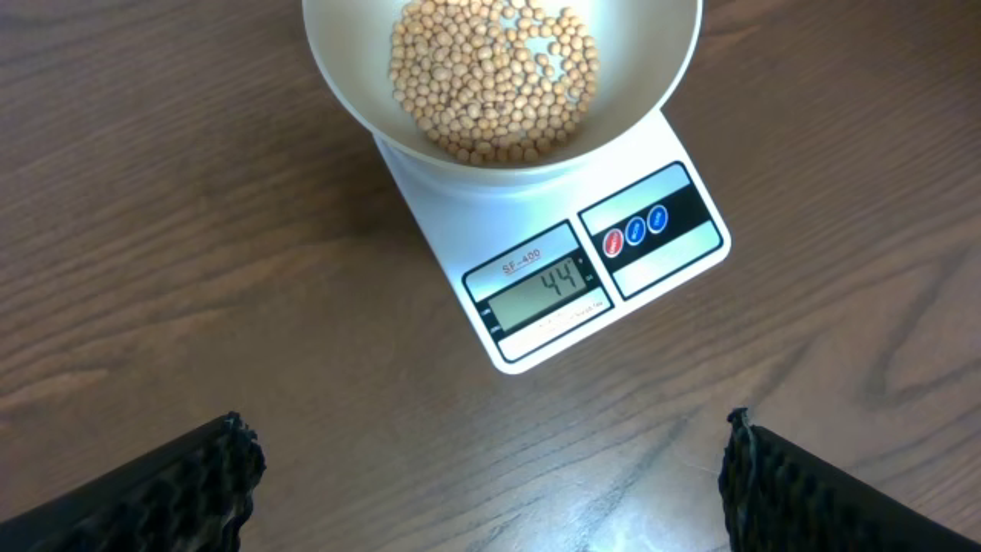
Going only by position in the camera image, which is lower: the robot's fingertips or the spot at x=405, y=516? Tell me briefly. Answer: The spot at x=405, y=516 is lower in the camera image.
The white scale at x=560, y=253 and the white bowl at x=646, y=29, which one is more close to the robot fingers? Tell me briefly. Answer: The nearer one: the white scale.
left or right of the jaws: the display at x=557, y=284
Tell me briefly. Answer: Right for the display at x=557, y=284.
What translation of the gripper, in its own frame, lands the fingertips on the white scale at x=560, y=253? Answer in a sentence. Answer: It's 3.6 cm right, 3.7 cm down and 18.0 cm forward.
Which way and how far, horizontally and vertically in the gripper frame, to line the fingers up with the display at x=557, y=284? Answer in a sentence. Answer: Aligning the claw with the display at x=557, y=284 in the end effector's frame takes 3.4 cm right and 5.1 cm down.
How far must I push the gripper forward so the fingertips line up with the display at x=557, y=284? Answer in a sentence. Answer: It's 17.2 cm.
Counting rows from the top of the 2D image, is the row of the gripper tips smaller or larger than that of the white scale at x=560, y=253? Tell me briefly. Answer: The row number is larger for the gripper tips.
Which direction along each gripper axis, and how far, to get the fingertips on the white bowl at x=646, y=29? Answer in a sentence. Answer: Measured from the fingertips in gripper coordinates, the white bowl at x=646, y=29 lies 7.2 cm right, 7.4 cm up and 19.3 cm forward.
